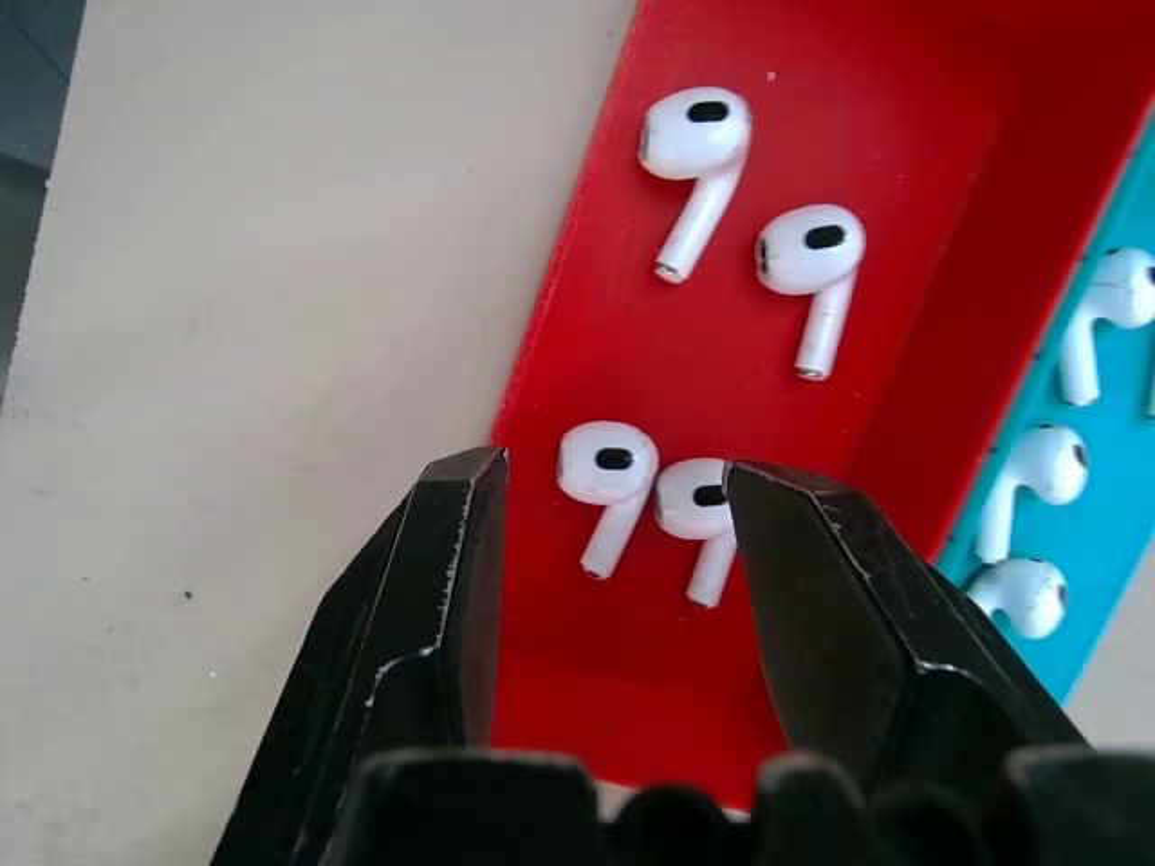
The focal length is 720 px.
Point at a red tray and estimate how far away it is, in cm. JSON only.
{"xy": [971, 125], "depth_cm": 12.7}
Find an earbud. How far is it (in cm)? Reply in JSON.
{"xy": [813, 248], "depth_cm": 12.0}
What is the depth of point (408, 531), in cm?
7.2
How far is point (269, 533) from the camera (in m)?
0.135
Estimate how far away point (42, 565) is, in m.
0.131
